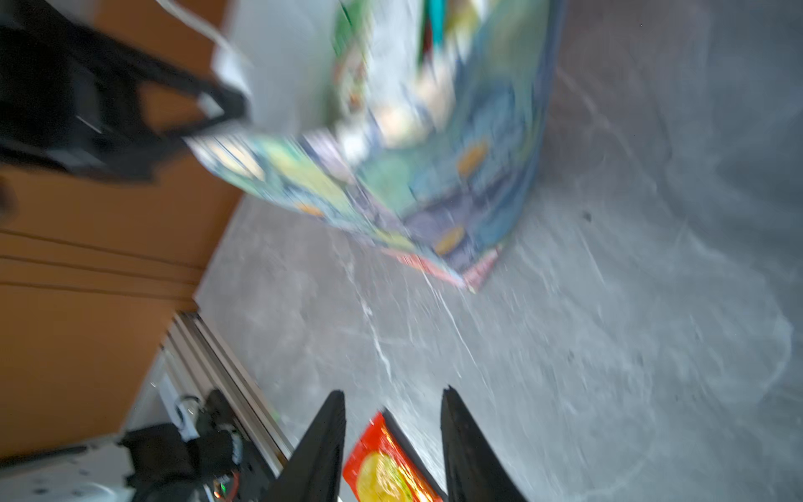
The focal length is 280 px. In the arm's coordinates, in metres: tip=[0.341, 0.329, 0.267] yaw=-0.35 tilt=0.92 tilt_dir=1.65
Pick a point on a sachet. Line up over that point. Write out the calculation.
Sachet: at (382, 469)
Spot straight below the gripper: (504, 372)
Offset right in the image ≈ -0.138 m
Offset up in the image ≈ -0.097 m
Image right, in the arm's axes = (cos(yaw), sin(yaw)) = (cos(-0.35), sin(-0.35)) = (0.939, -0.343)
Image up, in the arm's axes = (-sin(yaw), cos(yaw)) = (0.343, 0.939)
Move = offset right · image right + offset up · image up = -0.138 · (0.939, -0.343) + (-0.097) · (0.343, 0.939) = (-0.163, -0.044) m
Goal = tip + move = (0.341, 0.329) + (-0.163, -0.044) = (0.178, 0.285) m
Distance to move = √((-0.163)² + (-0.044)²) = 0.169 m
Lined up already (within 0.02 m)? 0.169 ≥ 0.02, so no
